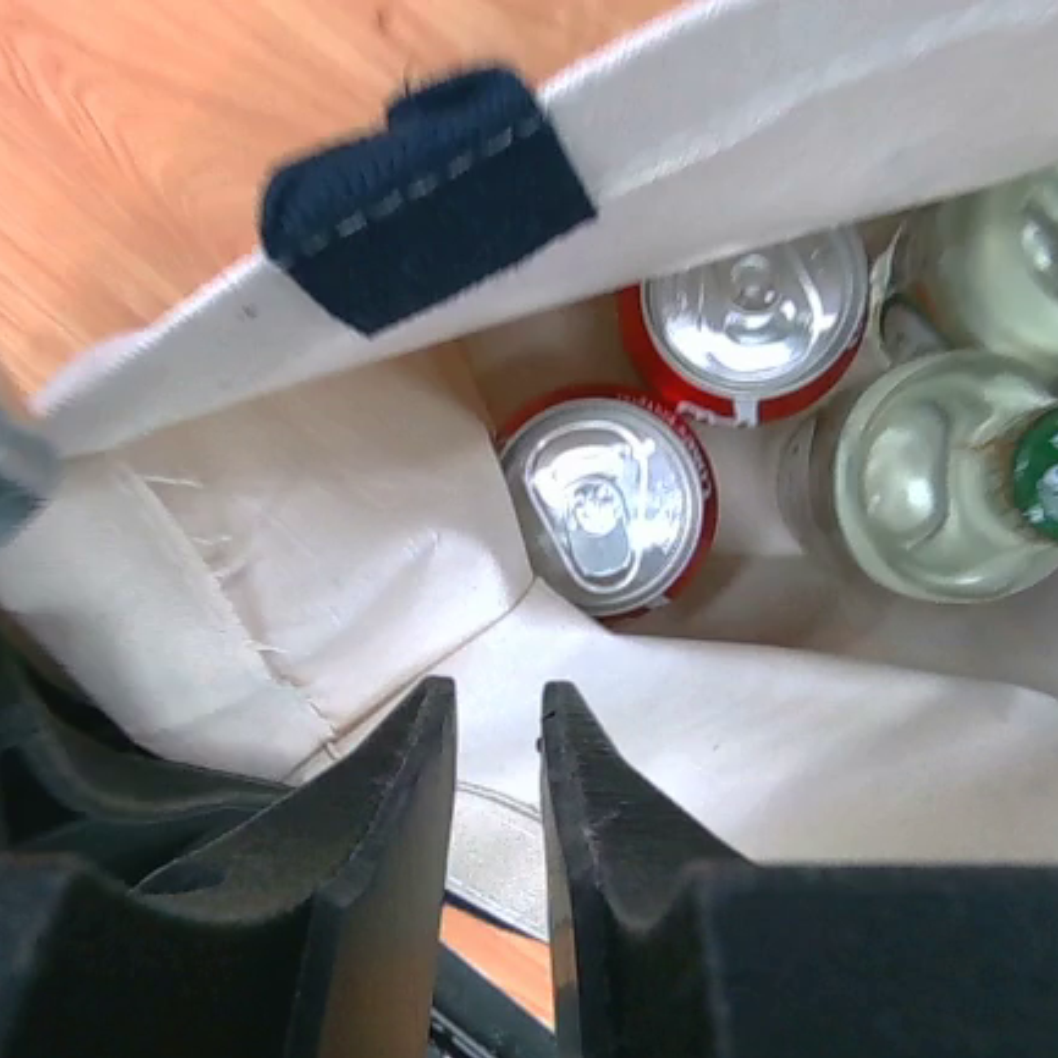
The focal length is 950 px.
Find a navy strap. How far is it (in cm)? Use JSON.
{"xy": [389, 221], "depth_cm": 11.7}
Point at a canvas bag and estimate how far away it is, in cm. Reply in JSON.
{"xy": [277, 538], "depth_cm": 18.7}
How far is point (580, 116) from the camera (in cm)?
11.2
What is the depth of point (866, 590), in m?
0.348
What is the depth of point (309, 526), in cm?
19.2
